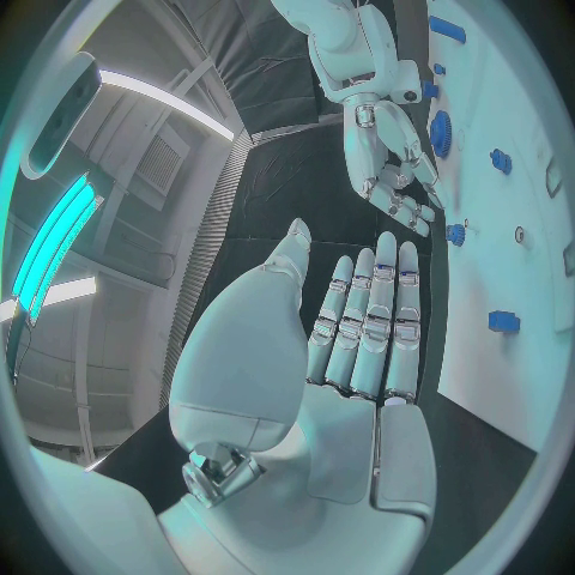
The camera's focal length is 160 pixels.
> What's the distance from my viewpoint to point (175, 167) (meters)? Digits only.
1.59
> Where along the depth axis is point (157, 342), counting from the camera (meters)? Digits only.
1.40
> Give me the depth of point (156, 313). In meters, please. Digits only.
1.46
